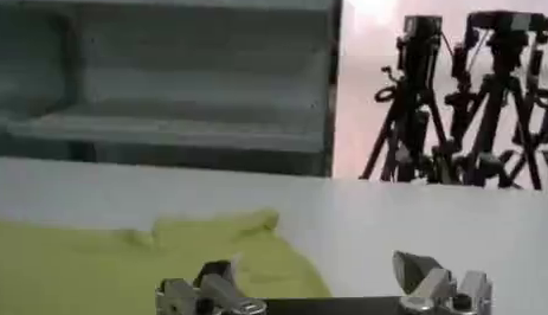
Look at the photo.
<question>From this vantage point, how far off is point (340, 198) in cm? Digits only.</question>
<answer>56</answer>
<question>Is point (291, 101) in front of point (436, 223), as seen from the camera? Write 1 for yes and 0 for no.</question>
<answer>0</answer>
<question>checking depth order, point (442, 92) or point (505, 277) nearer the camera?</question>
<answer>point (505, 277)</answer>
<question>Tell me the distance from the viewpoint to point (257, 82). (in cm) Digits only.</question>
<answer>142</answer>
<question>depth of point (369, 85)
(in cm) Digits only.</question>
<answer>146</answer>
